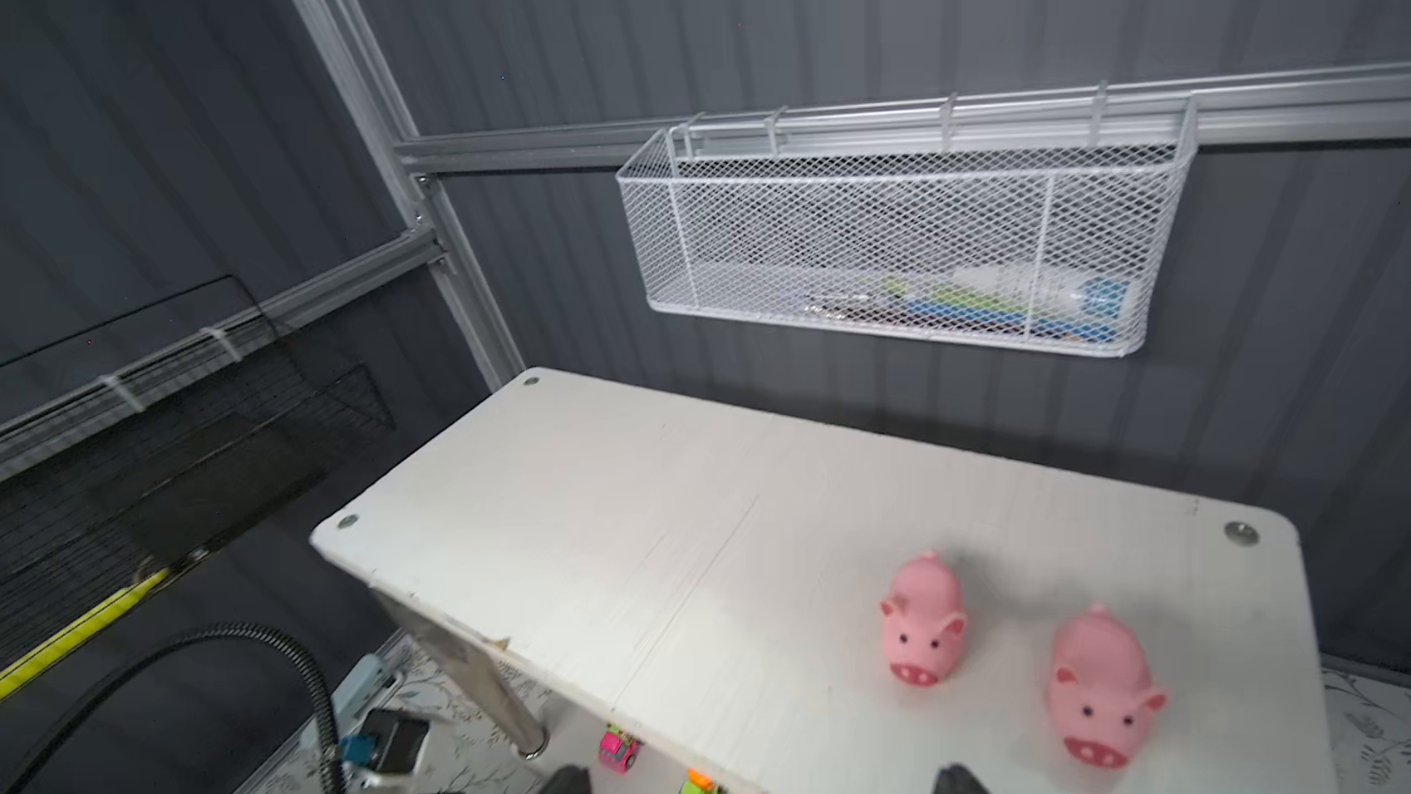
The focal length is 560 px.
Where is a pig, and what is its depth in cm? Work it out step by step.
Pixel: (1104, 701)
Edges: (1051, 717), (1146, 664)
Size in the image = √((1146 − 1051)² + (717 − 664)²) = 109 px
True size ≈ 3.5 cm
Depth = focal length × true size / size in the image = 560 × 3.5 / 109 = 18.0 cm
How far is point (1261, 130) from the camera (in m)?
0.35
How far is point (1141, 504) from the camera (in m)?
0.27
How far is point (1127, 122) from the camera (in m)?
0.37
